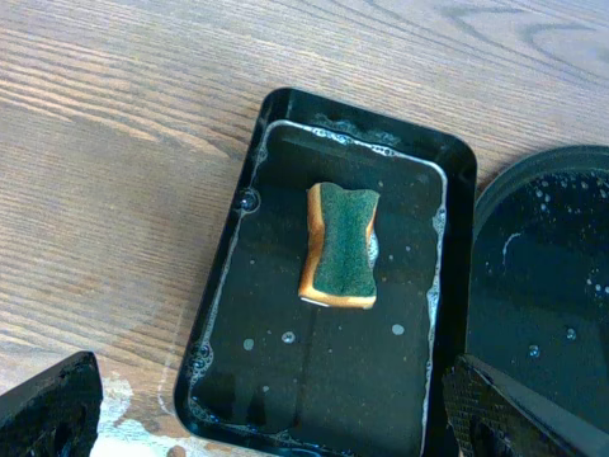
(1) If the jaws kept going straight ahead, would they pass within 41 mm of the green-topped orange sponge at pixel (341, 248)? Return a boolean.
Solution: false
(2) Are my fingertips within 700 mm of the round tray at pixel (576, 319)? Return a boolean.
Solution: true
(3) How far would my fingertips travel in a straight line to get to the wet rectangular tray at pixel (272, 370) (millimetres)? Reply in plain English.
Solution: Straight-line range from the fingertips to the wet rectangular tray at pixel (272, 370): 210 mm.
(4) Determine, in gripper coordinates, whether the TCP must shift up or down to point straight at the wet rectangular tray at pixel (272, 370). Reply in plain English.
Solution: In gripper coordinates, pointing straight at the wet rectangular tray at pixel (272, 370) requires the gripper to move down.
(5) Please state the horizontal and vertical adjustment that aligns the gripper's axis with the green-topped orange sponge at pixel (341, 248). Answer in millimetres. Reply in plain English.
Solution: The sideways and vertical offset from the gripper's axis to the green-topped orange sponge at pixel (341, 248) is 50 mm to the right and 75 mm down.
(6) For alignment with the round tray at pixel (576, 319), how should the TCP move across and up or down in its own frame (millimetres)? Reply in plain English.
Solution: The in-plane displacement from the gripper axis to the round tray at pixel (576, 319) amounts to 255 mm to the right and 147 mm down.
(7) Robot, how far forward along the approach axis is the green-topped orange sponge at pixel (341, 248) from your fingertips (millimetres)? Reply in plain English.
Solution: The approach-axis offset between the TCP and the green-topped orange sponge at pixel (341, 248) is 198 mm.
